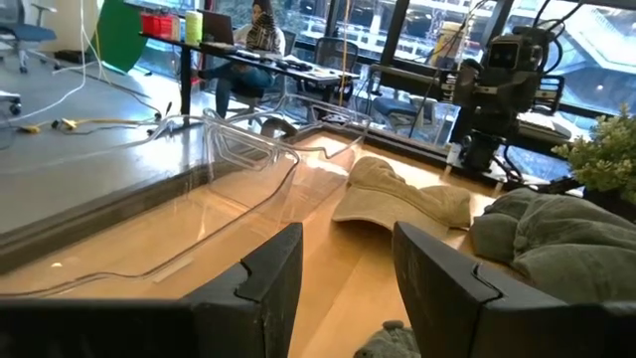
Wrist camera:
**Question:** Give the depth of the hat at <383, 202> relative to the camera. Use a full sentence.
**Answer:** In camera coordinates, the hat at <383, 202> has a depth of 16.6 inches.

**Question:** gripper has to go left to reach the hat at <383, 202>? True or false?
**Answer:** false

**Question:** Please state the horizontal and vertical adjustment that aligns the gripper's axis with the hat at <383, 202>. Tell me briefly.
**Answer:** It's 2.8 inches right and 4.4 inches down.

